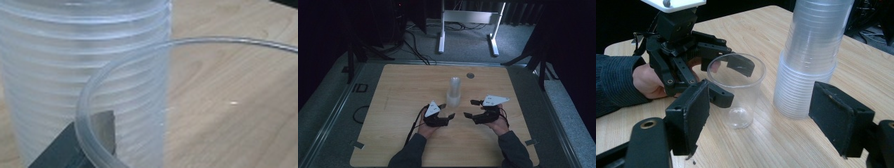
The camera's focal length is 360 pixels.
dist pixel (153,91) to pixel (0,4) in inches? Just the number.
2.3
Between pixel (38,137) and pixel (51,22), what's the distance in inches? Just the number.
2.0
Give an estimate of the distance between pixel (18,2) and pixel (12,139). (in inches) Just the number.
4.4
In this image, which is closer: pixel (38,137) or pixel (51,22)?
pixel (51,22)
Report the depth value at pixel (22,76). (in inches) Just the number.
5.3
Could you check which is nearer to the camera, pixel (0,4) or pixel (12,139)?
pixel (0,4)
Where along the depth axis is pixel (153,91), counting from the camera in inches? Just the number.
4.4
